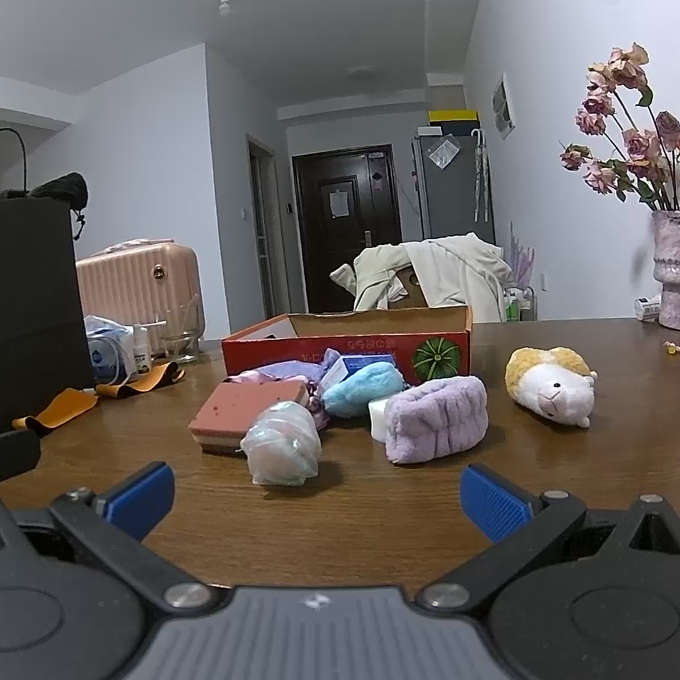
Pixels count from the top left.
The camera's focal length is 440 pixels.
Versus the towel near (436, 426), is the sheep near (551, 388) further right or further left in the image?
right
On the image's horizontal axis, does the sheep near (551, 388) fall left or right of the plastic bag near (282, 444)?
right
To be at the plastic bag near (282, 444), must the box near (348, 343) go farther from the camera or closer to it?
closer
Suppose the fingers open to 10 centimeters. Is the plastic bag near (282, 444) too wide to slip between them? True or false?
false
The sponge near (241, 409) doesn't move. Which way, right or left, does the sheep near (551, 388) need to travel in the image to reach it?
left
Taking the box near (348, 343) as the reference point, is the sheep near (551, 388) to the right or to the left in the picture?
right
To be at the sheep near (551, 388), must the box near (348, 343) go farther from the camera or closer to it?
closer
